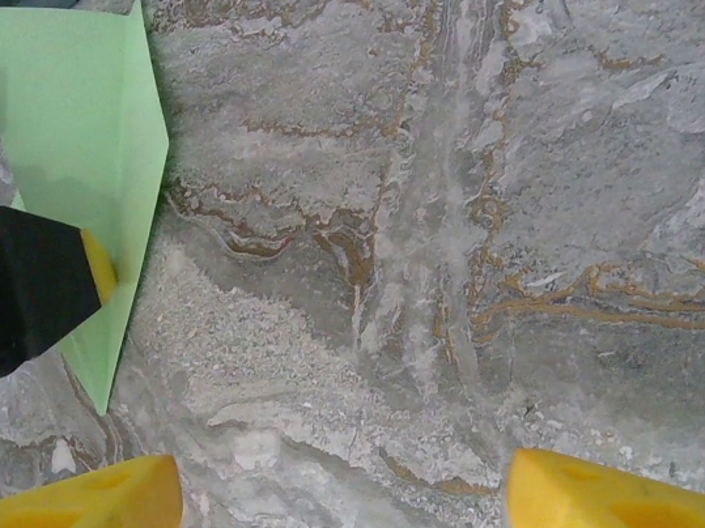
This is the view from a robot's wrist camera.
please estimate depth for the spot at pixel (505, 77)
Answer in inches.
6.5 inches
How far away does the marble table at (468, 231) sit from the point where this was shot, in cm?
16.5 centimetres
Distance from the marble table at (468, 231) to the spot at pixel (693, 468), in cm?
8.7 centimetres
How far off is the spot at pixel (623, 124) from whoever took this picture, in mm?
147 millimetres
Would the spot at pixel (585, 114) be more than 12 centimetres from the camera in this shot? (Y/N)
Y
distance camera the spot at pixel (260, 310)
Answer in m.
0.204 metres
